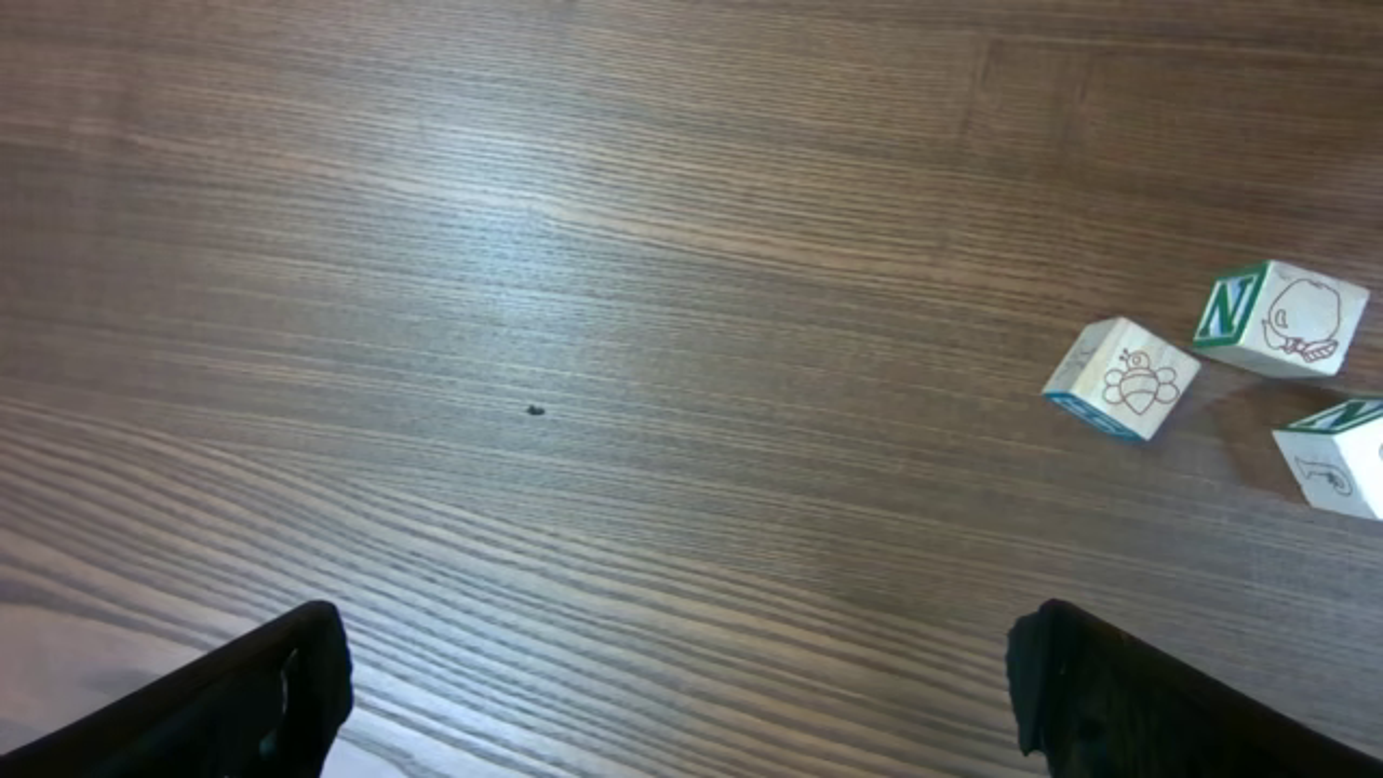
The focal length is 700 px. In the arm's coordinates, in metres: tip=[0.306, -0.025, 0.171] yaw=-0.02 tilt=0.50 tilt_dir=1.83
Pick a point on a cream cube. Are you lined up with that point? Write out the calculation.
Cream cube: pixel (1120, 379)
Spot straight below the gripper: (760, 489)
Offset right in the image ≈ 0.118 m
Offset up in the image ≈ 0.041 m
Image right, in the arm's axes = (cos(yaw), sin(yaw)) = (cos(-0.02), sin(-0.02)) = (1.000, -0.020)
Image up, in the arm's axes = (-sin(yaw), cos(yaw)) = (0.020, 1.000)
Move = offset right × image right + offset up × image up = 0.118 × (1.000, -0.020) + 0.041 × (0.020, 1.000) = (0.119, 0.039) m
Target = tip + move = (0.306, -0.025) + (0.119, 0.039) = (0.425, 0.014) m
Distance to move = √(0.119² + 0.039²) = 0.125 m
Lined up (within 0.02 m)? 0.125 ≥ 0.02, so no
